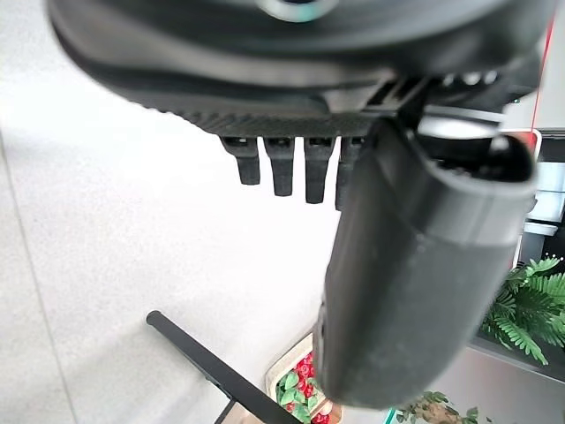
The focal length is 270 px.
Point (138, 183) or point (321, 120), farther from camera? point (138, 183)
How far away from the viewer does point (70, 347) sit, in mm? roughly 481 millimetres
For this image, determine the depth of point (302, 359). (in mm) roughly 1020 millimetres
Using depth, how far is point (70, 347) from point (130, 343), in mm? roughly 108 millimetres
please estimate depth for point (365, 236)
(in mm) roughly 62 millimetres
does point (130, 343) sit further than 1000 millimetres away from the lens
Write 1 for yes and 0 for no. 0
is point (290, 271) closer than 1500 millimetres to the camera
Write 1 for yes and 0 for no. 1
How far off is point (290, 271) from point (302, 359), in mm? roughly 344 millimetres
